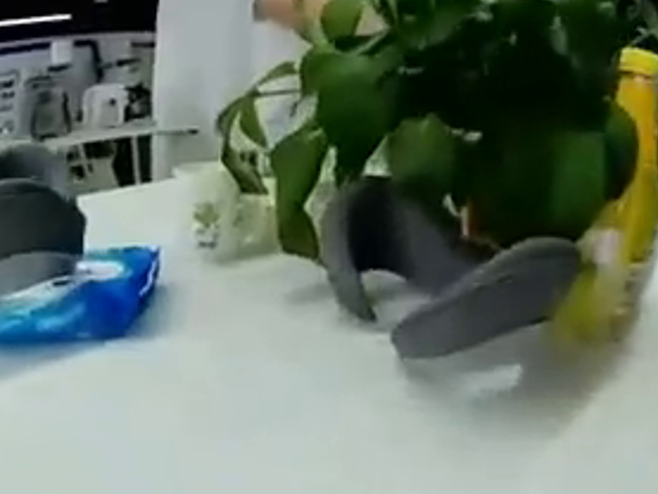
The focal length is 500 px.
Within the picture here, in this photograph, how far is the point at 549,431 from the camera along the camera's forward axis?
214 mm

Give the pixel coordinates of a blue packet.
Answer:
(43, 298)

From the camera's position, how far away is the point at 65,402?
223 millimetres

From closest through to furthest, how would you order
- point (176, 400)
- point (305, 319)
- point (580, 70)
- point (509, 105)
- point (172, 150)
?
point (176, 400) → point (580, 70) → point (509, 105) → point (305, 319) → point (172, 150)

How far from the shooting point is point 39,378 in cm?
24.3

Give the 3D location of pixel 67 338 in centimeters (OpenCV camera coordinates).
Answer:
(-16.2, 4.6, 27.8)

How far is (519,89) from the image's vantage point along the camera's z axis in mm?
282

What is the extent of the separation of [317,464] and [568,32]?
10.86 inches

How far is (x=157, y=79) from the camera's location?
3.394 meters

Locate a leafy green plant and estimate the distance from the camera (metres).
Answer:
[471, 96], 0.297 metres

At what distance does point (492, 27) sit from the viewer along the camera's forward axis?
27.7 centimetres

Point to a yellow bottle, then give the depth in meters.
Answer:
[630, 191], 0.275 meters

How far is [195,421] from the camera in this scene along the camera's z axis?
8.42 inches

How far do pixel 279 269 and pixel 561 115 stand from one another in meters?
0.251

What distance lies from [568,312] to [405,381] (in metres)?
0.142

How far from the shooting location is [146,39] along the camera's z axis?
5516 mm

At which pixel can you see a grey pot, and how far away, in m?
[459, 286], 0.221 m

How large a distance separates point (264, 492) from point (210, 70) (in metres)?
3.027

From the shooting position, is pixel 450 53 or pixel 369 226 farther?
pixel 369 226

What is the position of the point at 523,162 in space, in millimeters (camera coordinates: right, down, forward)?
(109, -53, 275)

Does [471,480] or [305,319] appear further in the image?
[305,319]
